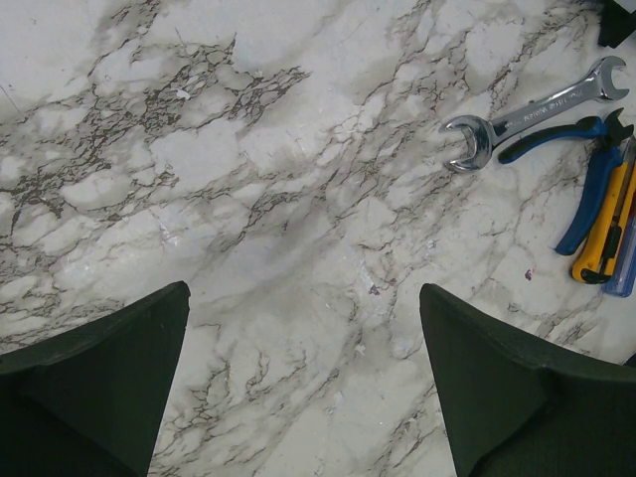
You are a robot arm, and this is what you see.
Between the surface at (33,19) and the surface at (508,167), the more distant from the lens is the surface at (508,167).
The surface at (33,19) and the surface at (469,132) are 317 mm apart.
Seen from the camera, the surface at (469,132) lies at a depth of 326 mm.
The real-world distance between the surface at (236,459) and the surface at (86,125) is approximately 245 mm.
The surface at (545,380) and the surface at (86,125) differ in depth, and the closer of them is the surface at (545,380).
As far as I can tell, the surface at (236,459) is 272 mm from the camera.
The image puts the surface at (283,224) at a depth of 281 mm.
